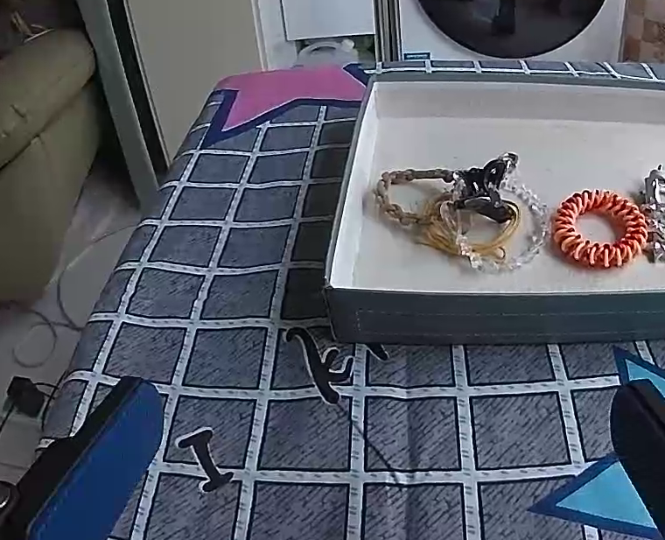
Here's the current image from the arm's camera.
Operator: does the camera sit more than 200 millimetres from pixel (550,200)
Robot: yes
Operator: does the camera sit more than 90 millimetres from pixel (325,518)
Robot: yes
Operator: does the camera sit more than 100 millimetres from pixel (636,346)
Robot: yes
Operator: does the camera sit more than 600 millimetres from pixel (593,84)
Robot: no
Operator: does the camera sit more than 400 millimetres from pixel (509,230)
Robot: no
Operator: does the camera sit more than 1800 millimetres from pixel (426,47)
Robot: no
